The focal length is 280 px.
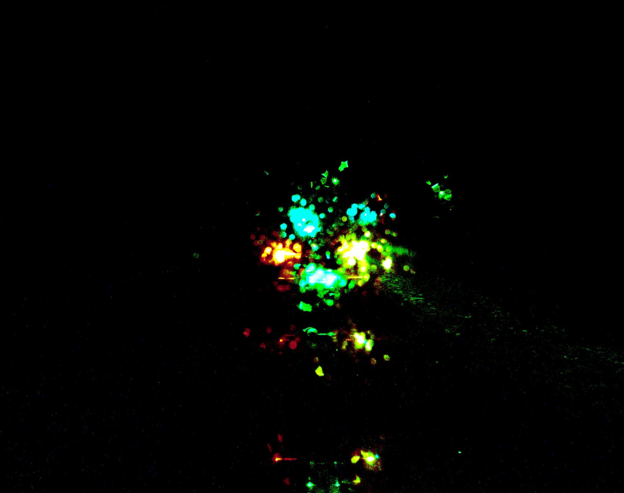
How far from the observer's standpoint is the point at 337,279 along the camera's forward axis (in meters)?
4.92

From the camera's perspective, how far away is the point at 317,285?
4946 mm

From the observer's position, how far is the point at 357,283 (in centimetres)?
500

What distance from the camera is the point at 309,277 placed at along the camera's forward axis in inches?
194

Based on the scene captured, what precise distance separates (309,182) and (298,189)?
2.27 m

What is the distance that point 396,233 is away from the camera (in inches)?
506

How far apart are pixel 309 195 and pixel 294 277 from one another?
45542 mm

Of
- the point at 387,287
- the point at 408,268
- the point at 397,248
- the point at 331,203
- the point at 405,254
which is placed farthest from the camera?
the point at 331,203

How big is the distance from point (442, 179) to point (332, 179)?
32289 millimetres

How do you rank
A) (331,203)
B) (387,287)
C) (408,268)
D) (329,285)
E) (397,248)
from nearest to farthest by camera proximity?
(329,285)
(387,287)
(408,268)
(397,248)
(331,203)

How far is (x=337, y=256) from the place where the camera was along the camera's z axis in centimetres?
500

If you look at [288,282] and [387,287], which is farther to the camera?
[387,287]

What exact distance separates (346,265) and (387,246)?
9.70 meters

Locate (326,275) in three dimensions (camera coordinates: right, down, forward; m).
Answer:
(0.26, 0.49, 4.95)

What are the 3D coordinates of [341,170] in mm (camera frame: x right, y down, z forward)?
(5262, -13453, 49775)

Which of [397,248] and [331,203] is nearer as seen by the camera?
[397,248]

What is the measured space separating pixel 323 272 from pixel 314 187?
45.7 metres

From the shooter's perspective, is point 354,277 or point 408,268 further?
point 408,268

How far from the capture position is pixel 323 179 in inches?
1928

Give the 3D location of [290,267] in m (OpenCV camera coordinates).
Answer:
(-0.39, 0.36, 5.05)

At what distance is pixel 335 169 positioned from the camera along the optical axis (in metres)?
50.5

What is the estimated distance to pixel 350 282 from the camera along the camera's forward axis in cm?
496

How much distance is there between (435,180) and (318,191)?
32.3m
